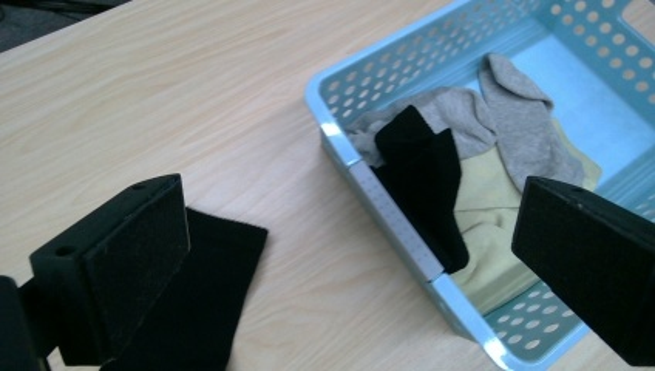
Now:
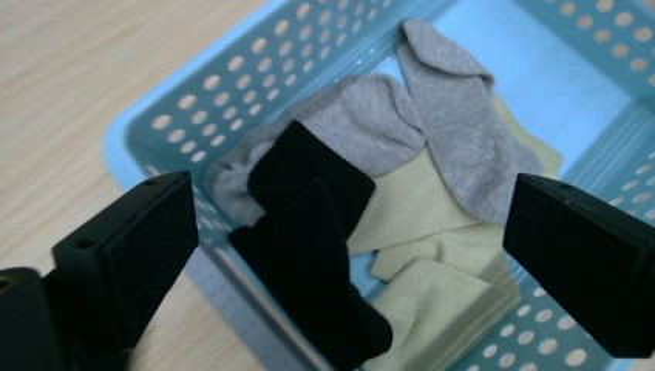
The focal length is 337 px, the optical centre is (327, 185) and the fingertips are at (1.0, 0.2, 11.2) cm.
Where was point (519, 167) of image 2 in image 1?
[568, 167]
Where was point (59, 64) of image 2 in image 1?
[231, 46]
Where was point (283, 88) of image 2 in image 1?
[396, 86]
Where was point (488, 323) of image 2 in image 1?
[528, 281]
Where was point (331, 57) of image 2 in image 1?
[431, 71]
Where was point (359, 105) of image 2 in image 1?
[448, 108]
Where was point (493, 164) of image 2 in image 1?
[548, 163]
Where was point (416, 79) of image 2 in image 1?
[492, 97]
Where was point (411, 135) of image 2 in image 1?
[486, 134]
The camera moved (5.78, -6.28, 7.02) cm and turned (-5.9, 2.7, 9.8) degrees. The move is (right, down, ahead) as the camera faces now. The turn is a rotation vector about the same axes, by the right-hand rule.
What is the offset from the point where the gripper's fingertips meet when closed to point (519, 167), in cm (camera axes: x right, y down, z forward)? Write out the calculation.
In image 1: (568, 167)
Lens distortion: small
With the camera's turn undone = (568, 167) rotated by (5.9, -2.7, -9.8) degrees = (539, 94)
Shift in y = 94 - 167 = -73 px
Pixels from centre = 94 - 185 = -91 px
Depth = (focal length * move down - pixels from centre * move ahead) / shift = (337 * (-6.28) - (-91) * 7.02) / (-73) = (-2116.36 - (-638.82)) / (-73) = -1477.54 / (-73) = 20.2 cm
Right of the camera = (x - centre x) * depth / focal length = (519 - 327) * 20.2 / 337 = 11.5 cm
Down from the camera = (y - centre y) * depth / focal length = (167 - 185) * 20.2 / 337 = -1.1 cm
Offset = (right, down, depth) - fingertips = (11.5, -1.1, 20.2) - (1.0, 0.2, 11.2) = (10.5, -1.3, 9.0) cm
If I closed now, would that point be between the fingertips? no
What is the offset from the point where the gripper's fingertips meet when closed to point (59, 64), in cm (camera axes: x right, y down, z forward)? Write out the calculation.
In image 1: (231, 46)
Lens distortion: small
With the camera's turn undone = (231, 46) rotated by (5.9, -2.7, -9.8) degrees = (182, 22)
Shift in x = 182 - 59 = 123 px
Pixels from centre = 182 - 327 = -145 px
Depth = (focal length * move right - pixels from centre * move ahead) / shift = (337 * 5.78 - (-145) * 7.02) / 123 = (1947.86 - (-1017.9)) / 123 = 2965.76 / 123 = 24.1 cm
Right of the camera ≈ -19.4 cm
Down from the camera ≈ -8.8 cm
Offset = (right, down, depth) - fingertips = (-19.4, -8.8, 24.1) - (1.0, 0.2, 11.2) = (-20.4, -9.0, 12.9) cm
If I closed now, would that point be between the fingertips? no
